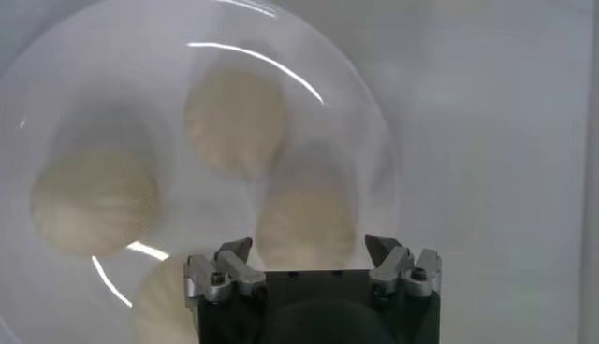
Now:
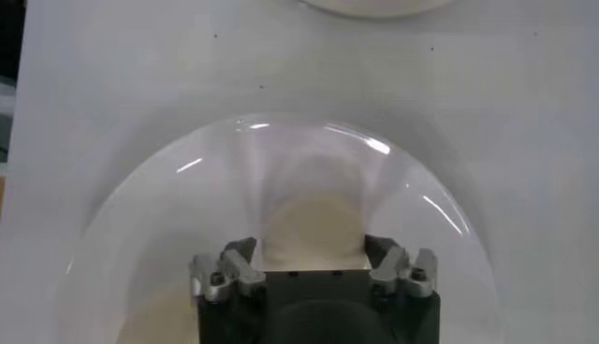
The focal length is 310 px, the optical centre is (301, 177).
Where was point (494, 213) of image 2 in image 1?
[412, 110]
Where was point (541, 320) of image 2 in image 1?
[443, 207]
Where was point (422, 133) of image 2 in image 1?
[353, 29]
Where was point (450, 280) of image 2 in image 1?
[365, 164]
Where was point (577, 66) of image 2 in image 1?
out of view
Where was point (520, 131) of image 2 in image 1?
[443, 38]
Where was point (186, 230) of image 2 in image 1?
[113, 97]
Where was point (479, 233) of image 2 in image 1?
[397, 127]
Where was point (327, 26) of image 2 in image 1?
out of view
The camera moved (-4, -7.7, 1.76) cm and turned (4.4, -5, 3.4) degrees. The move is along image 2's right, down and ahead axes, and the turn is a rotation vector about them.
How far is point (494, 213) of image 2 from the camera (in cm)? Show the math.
Match in image 1: (412, 110)
Lens distortion: small
Without the rotation = (412, 110) rotated by (-4.4, 5, -3.4) degrees = (438, 125)
Shift in y = 125 - 213 = -88 px
Pixels from centre = 125 - 177 = -52 px
Depth = (focal length * move down - pixels from centre * move ahead) / shift = (310 * (-7.7) - (-52) * 1.76) / (-88) = (-2387 - (-91.52)) / (-88) = -2295.48 / (-88) = 26.1 cm
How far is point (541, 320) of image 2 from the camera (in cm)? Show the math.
Match in image 1: (443, 207)
Lens distortion: small
Without the rotation = (443, 207) rotated by (-4.4, 5, -3.4) degrees = (481, 223)
Shift in y = 223 - 320 = -97 px
Pixels from centre = 223 - 177 = 46 px
Depth = (focal length * move down - pixels from centre * move ahead) / shift = (310 * (-7.7) - 46 * 1.76) / (-97) = (-2387 - 80.96) / (-97) = -2467.96 / (-97) = 25.4 cm
